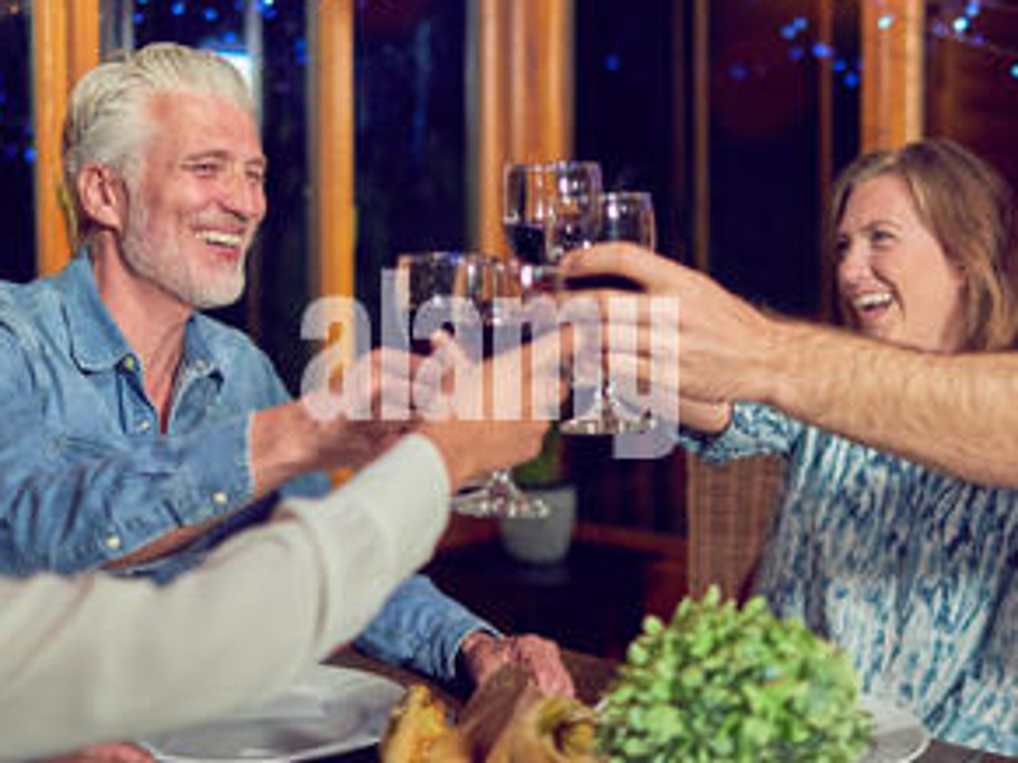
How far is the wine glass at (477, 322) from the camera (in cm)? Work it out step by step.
Opposite edges: (457, 251), (482, 517)
Actual span ≈ 24.3 cm
Span in the image = sqrt((482 - 457)^2 + (517 - 251)^2) = 267 px
Focal length ≈ 1450 px
Depth = focal length * actual span / span in the image = 1450 * 24.3 / 267 = 132.0 cm
